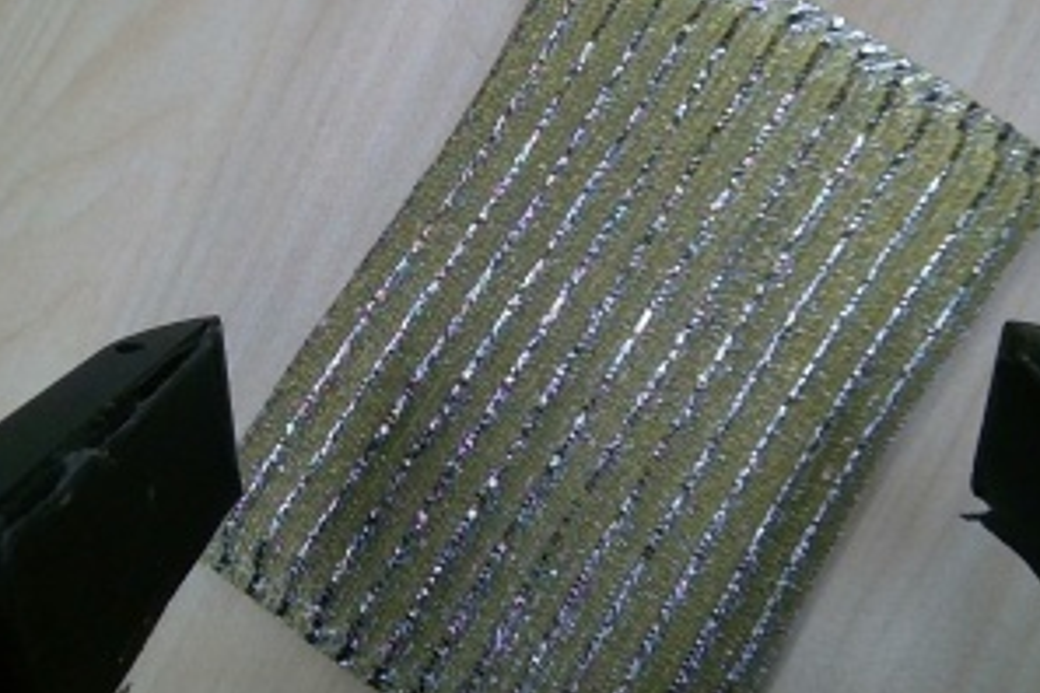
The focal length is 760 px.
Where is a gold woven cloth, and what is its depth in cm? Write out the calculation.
Position in the image: (600, 386)
Opposite edges: (393, 223), (848, 499)
Apparent size = √((848 − 393)² + (499 − 223)²) = 532 px
Physical size ≈ 8.8 cm
Distance = focal length × physical size / apparent size = 760 × 8.8 / 532 = 12.6 cm
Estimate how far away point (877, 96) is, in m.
0.123
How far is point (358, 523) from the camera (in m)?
0.126
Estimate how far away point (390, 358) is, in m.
0.130
